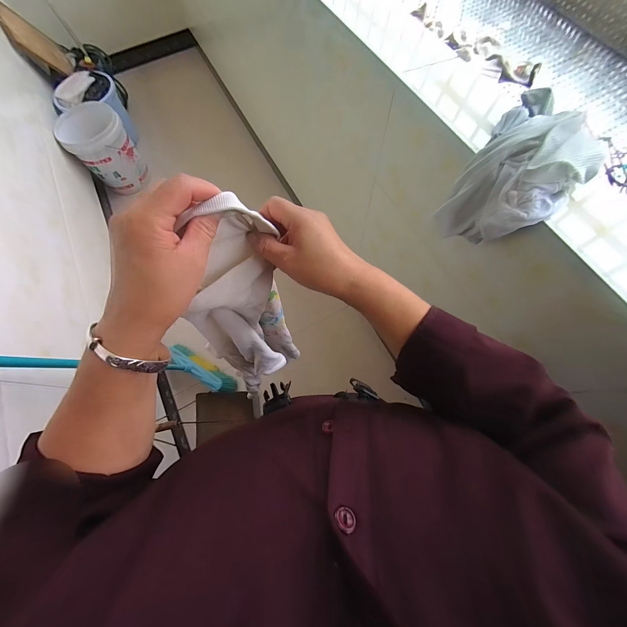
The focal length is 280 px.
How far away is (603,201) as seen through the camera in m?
0.811

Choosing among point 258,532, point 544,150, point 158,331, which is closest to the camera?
point 258,532

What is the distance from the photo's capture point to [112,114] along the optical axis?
131.0 centimetres

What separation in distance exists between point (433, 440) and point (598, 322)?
14.87 inches

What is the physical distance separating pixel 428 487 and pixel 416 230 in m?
0.589

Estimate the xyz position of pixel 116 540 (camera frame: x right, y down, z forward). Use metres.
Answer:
(-0.124, 0.142, 0.176)

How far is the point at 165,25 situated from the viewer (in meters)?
1.815

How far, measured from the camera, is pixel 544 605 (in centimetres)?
12.4

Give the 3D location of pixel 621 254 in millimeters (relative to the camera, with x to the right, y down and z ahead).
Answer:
(924, -179, 840)

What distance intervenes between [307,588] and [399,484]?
3.12 inches

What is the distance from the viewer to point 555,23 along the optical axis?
0.762 meters

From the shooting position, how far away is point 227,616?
144mm

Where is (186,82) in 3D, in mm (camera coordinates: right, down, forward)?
(-876, -1584, 1922)

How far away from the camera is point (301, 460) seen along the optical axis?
21.3cm

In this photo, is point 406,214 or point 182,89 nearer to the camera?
point 406,214

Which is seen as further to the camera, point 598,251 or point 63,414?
point 598,251

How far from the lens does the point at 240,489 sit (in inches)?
7.88

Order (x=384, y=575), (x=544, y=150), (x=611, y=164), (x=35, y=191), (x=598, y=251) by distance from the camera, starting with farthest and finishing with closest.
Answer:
(x=35, y=191) > (x=598, y=251) > (x=611, y=164) > (x=544, y=150) > (x=384, y=575)

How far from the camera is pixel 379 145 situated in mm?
624

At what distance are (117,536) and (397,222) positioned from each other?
2.413ft

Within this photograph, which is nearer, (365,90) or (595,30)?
(365,90)

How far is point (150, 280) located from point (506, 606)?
26.4cm

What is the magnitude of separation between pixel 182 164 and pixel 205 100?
1.572ft
